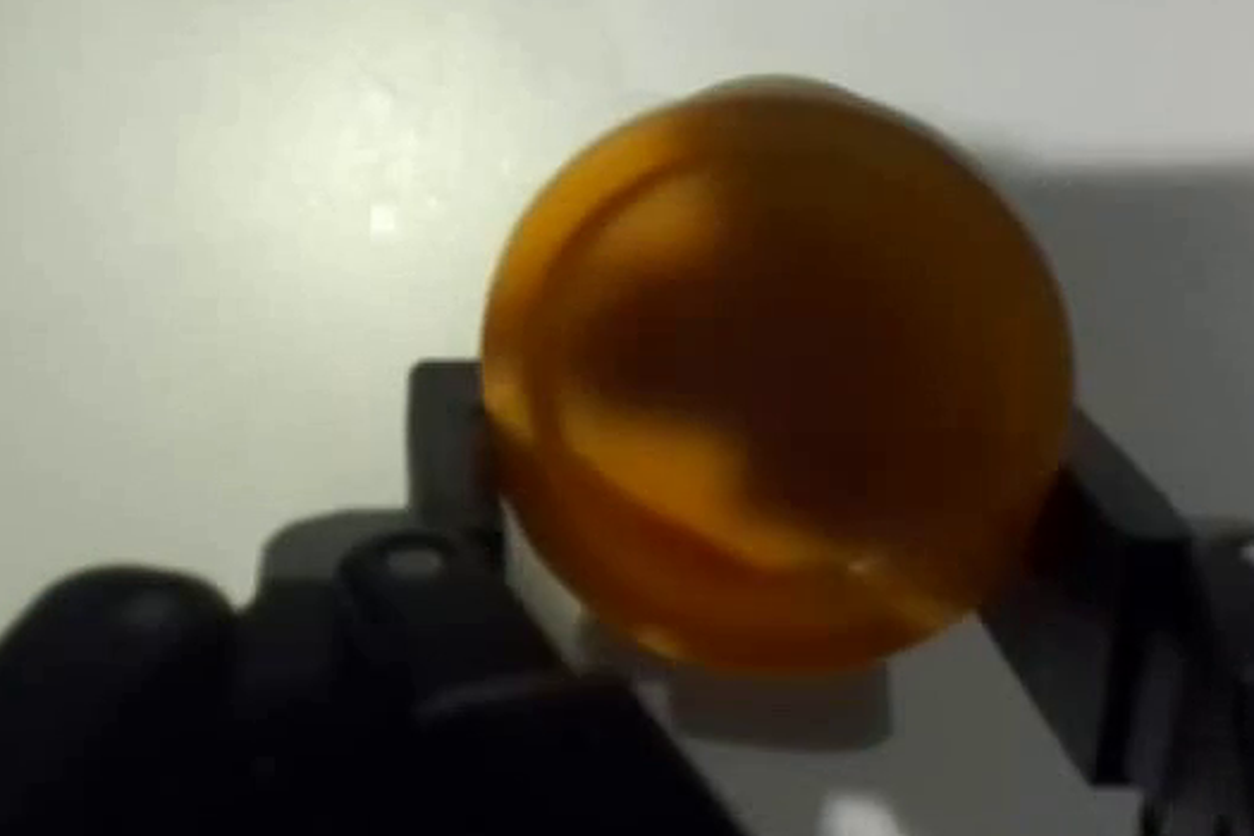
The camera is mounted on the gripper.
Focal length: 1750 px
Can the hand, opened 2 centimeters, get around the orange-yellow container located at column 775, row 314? no
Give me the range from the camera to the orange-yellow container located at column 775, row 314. Looks like 5.8 inches.
